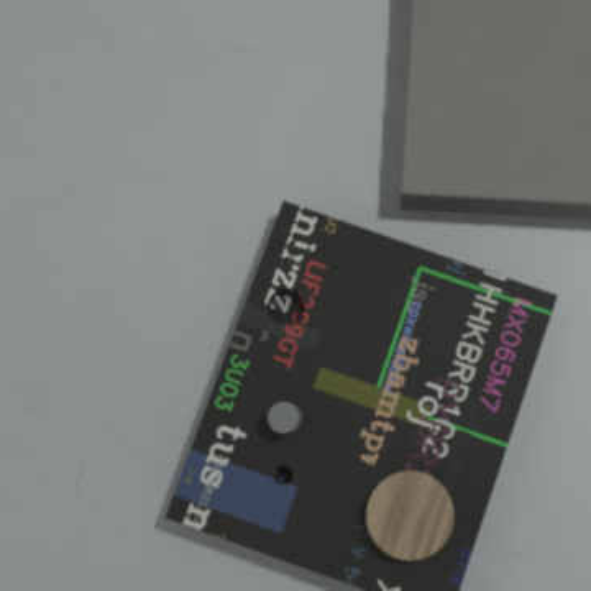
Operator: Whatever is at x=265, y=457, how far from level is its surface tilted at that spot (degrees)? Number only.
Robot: 0
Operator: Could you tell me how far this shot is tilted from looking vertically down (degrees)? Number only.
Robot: 9
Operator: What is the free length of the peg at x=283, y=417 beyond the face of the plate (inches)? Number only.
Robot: 0.4
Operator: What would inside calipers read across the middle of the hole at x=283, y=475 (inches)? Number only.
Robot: 0.2
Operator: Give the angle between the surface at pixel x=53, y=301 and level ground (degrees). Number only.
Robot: 0
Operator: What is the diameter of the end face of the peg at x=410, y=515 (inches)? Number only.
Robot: 0.9
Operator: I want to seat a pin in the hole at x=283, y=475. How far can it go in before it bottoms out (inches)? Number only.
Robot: 0.3
